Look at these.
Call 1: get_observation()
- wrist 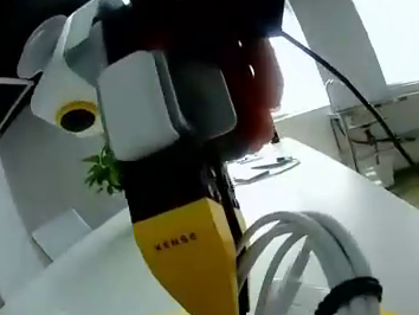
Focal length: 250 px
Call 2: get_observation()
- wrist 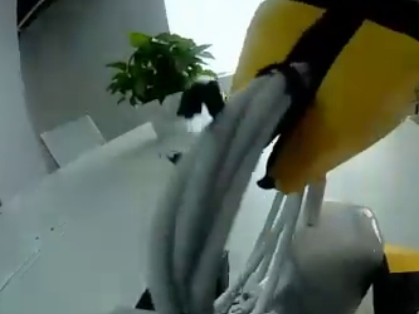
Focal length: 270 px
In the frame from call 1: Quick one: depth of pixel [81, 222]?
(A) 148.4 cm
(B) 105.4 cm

(A)

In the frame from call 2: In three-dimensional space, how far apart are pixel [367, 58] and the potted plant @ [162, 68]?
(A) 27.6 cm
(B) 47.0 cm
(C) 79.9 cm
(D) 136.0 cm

(C)

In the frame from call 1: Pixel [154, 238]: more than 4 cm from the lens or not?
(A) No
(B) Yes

(B)

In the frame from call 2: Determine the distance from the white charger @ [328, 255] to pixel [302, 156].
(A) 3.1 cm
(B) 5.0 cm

(B)

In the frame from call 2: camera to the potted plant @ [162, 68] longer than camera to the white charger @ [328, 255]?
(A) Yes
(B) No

(A)

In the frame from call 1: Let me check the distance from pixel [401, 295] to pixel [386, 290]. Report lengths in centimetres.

1.5 cm.

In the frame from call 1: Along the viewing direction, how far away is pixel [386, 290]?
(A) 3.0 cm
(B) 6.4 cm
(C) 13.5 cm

(C)

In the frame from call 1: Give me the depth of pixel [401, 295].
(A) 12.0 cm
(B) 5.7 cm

(A)

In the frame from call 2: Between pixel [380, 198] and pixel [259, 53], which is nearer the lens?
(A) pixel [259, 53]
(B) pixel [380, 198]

(A)

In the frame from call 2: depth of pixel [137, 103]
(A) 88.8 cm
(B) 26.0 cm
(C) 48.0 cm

(A)

